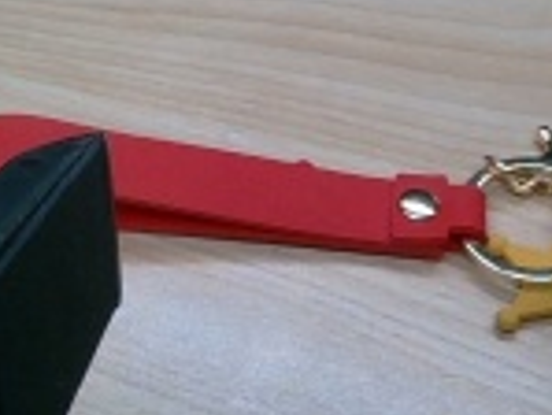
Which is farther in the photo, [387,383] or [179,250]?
[179,250]

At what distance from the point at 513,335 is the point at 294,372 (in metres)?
0.039

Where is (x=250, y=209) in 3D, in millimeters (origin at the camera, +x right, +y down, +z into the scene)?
(-5, 0, 156)

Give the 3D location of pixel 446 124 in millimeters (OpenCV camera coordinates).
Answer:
(38, -19, 178)

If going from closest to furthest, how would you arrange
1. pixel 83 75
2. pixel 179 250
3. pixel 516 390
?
1. pixel 516 390
2. pixel 179 250
3. pixel 83 75

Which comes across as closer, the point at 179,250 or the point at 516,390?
the point at 516,390

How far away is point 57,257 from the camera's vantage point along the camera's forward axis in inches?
3.33

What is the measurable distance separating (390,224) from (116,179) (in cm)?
5.3

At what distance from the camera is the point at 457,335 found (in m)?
0.143

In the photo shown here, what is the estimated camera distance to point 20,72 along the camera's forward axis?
0.201 m

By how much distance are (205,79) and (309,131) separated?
0.031 m

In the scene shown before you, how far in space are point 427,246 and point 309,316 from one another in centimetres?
2.6

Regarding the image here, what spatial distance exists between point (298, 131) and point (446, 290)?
2.06 inches

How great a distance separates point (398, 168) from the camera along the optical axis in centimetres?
17.1

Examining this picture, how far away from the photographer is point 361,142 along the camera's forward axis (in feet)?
0.579

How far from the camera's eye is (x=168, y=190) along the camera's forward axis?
0.157 m

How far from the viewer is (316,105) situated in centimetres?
18.6

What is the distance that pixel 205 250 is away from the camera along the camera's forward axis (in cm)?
16.0

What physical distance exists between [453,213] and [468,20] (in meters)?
0.073

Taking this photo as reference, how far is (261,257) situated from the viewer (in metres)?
0.158

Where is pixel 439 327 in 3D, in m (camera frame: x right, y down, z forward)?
(0.029, 0.021, 0.144)

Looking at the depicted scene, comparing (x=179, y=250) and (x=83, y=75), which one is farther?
(x=83, y=75)

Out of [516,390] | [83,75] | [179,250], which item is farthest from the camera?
[83,75]
